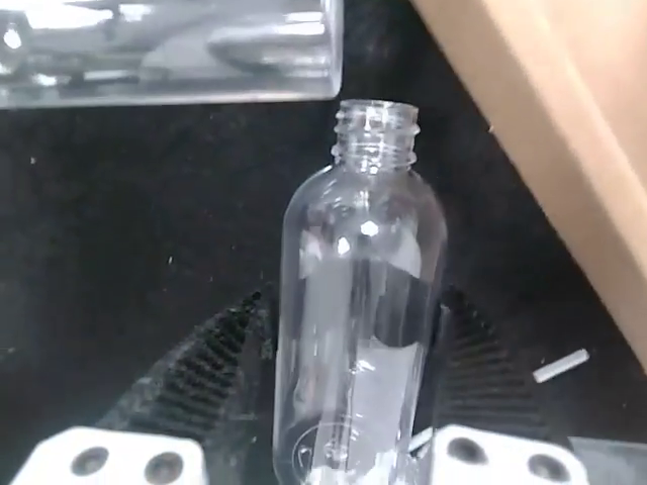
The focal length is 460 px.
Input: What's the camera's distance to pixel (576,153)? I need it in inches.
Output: 3.2
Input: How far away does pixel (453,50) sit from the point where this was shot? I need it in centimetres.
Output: 11.1
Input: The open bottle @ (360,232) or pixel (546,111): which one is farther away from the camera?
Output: open bottle @ (360,232)
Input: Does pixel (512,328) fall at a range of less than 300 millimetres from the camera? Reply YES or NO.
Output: YES
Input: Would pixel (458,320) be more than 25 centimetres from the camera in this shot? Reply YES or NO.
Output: NO
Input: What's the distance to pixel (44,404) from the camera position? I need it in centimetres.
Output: 17.2
